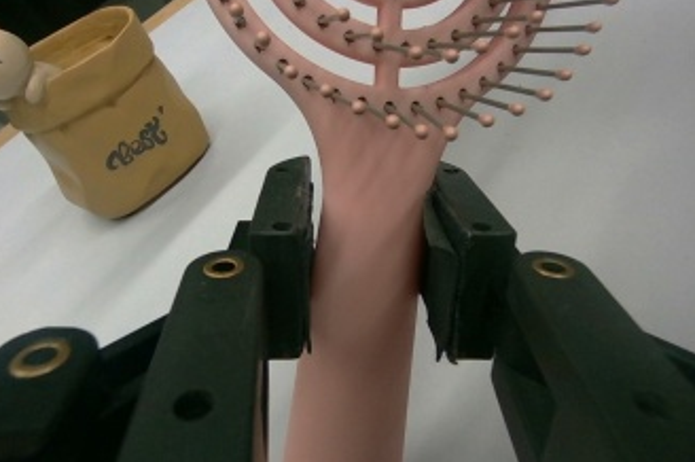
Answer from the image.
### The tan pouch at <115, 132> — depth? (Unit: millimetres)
~215 millimetres

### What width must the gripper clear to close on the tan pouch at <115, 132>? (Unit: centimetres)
~7.1 centimetres

